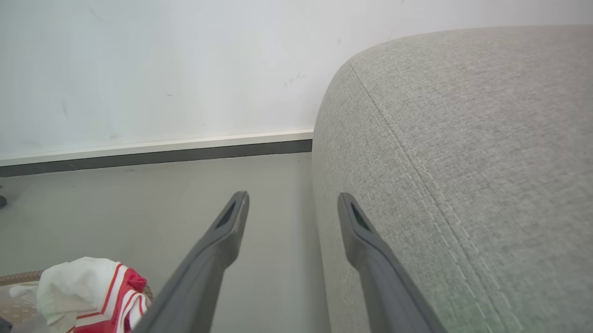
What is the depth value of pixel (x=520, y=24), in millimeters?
429 millimeters.
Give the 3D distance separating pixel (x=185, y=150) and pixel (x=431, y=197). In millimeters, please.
649 millimeters.
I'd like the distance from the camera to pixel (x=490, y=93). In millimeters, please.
128 millimeters.
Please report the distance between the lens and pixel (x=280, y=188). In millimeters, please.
566 millimeters.
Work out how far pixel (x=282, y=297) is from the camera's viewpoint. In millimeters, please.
388 millimeters.
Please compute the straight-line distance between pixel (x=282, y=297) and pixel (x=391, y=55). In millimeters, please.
383 millimeters.
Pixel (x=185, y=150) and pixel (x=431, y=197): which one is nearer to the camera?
Pixel (x=431, y=197).
